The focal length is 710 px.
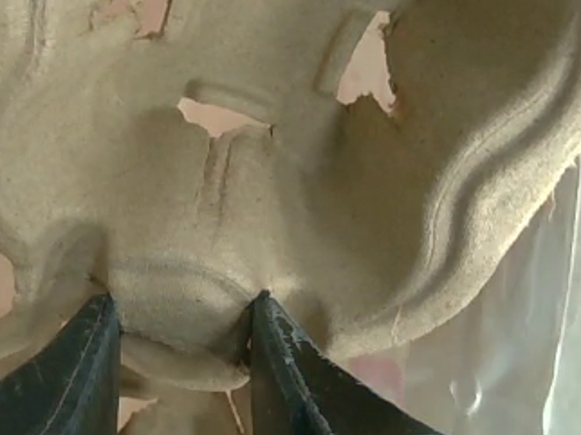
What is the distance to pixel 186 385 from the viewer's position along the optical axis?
0.492ft

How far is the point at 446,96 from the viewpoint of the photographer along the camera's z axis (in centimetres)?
13.5

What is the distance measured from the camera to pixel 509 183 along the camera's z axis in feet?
0.412

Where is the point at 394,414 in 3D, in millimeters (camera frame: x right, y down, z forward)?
(12, 23, 86)

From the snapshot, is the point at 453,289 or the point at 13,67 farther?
the point at 453,289

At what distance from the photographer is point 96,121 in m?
0.140

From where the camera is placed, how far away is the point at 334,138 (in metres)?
0.162

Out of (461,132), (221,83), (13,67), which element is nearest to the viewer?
(13,67)

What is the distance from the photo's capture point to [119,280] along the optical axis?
135mm

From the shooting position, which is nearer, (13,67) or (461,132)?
(13,67)

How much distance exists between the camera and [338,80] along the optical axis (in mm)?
154

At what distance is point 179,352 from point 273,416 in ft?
0.197

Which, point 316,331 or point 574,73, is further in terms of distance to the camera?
point 316,331

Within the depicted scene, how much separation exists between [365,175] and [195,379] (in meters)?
0.056

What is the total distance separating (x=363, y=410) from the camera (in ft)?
0.284

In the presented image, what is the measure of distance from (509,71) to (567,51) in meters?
0.011

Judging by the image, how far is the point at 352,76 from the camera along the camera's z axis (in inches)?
6.14

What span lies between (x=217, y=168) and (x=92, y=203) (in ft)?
0.091

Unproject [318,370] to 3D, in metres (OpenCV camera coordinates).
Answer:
(0.004, 0.022, 0.101)

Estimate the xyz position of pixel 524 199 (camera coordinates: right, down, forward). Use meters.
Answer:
(0.039, -0.003, 0.127)

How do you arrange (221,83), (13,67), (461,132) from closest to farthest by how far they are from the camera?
(13,67), (461,132), (221,83)

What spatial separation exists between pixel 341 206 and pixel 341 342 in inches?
1.17

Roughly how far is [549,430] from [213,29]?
0.696 feet
